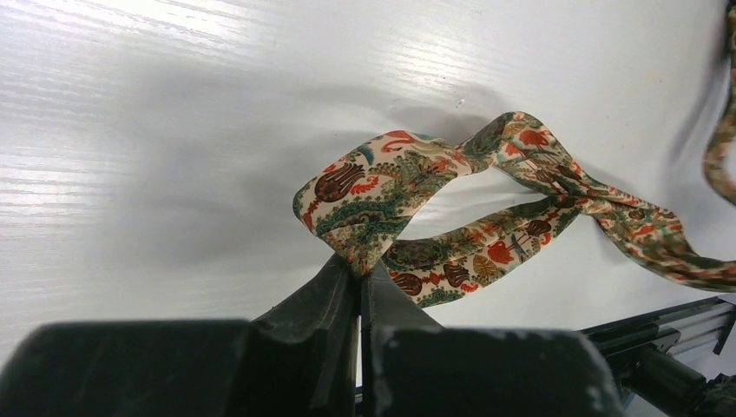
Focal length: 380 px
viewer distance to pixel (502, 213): 26.3cm
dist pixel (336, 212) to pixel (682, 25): 35.3cm
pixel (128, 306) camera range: 17.0cm
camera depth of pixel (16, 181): 13.8cm
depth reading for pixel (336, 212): 12.4cm
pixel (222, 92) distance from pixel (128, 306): 10.6cm
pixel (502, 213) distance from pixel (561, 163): 5.0cm
